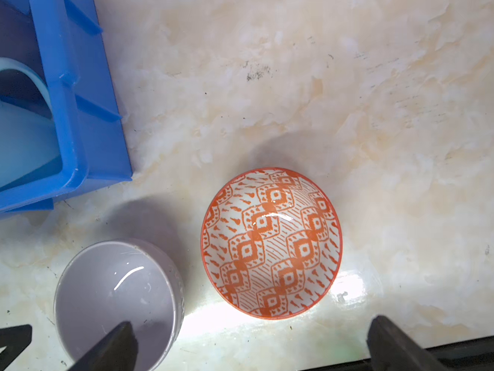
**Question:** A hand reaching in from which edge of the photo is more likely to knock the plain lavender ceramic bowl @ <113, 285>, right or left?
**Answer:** left

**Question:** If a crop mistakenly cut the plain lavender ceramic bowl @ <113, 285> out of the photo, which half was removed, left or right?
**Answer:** left

